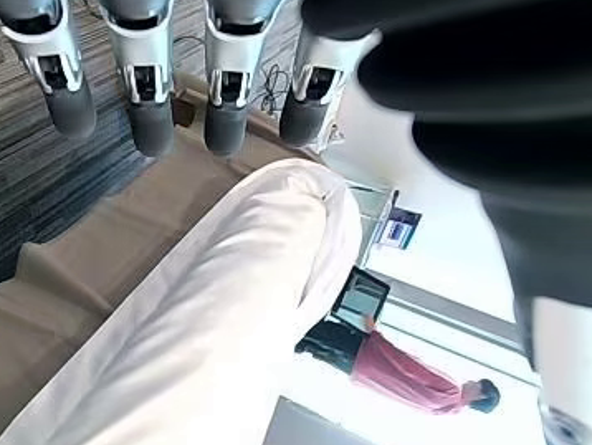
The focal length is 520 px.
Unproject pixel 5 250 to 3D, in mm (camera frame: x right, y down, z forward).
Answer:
(-608, 58, 1018)

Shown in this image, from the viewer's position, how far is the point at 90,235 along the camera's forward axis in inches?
30.23

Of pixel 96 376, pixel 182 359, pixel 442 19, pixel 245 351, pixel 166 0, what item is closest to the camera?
pixel 442 19

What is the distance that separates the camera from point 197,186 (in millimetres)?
941

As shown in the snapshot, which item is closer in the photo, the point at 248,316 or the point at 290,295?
the point at 248,316

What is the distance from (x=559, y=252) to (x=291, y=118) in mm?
92

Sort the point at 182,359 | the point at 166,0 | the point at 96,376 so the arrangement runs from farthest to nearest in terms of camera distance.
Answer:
the point at 182,359 → the point at 96,376 → the point at 166,0

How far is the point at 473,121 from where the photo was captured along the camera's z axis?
84 mm

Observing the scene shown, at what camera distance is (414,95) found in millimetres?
83

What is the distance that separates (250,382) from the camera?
0.677 meters

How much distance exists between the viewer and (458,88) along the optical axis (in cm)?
7.8

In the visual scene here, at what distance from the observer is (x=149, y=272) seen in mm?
740

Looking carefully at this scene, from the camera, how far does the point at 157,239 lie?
0.798 metres

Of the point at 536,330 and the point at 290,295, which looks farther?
the point at 290,295

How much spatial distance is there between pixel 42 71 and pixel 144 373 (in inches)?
19.87

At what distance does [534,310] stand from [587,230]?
0.105 ft

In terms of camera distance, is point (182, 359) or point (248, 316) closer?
point (182, 359)

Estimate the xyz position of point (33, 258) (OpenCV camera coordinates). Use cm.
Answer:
(-36.1, 4.9, 67.2)

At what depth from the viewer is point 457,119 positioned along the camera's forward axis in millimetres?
86

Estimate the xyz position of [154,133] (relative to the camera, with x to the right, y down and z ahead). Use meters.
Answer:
(-0.046, -0.029, 0.165)

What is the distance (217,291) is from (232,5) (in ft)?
2.013

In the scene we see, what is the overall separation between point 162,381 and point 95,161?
2.619 feet
